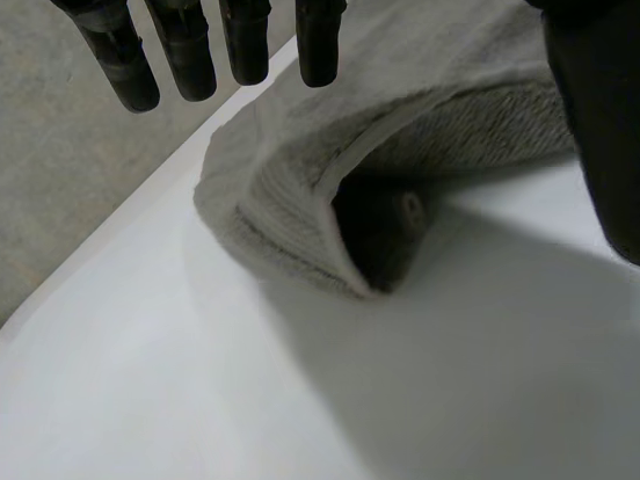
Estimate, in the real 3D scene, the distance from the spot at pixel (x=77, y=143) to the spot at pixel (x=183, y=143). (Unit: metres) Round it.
Straight line: 0.13 m.
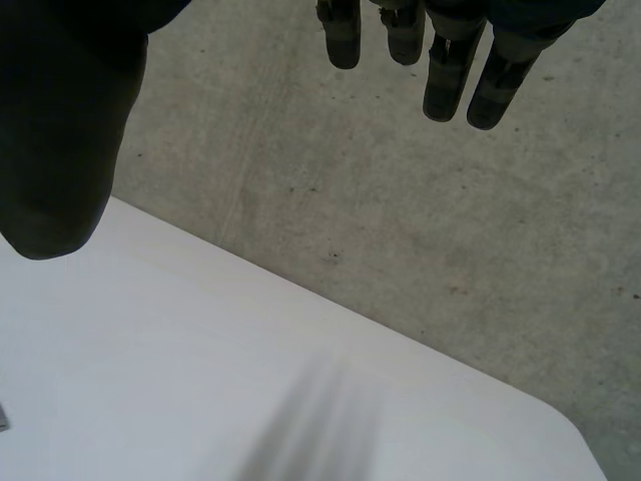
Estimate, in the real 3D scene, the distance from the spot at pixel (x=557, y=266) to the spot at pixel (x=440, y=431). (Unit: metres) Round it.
Straight line: 0.31 m.
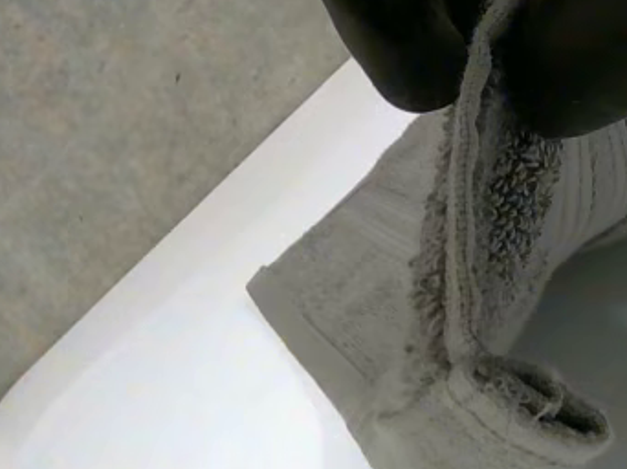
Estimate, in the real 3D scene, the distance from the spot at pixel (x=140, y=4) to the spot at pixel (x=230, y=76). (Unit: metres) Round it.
Straight line: 0.10 m.
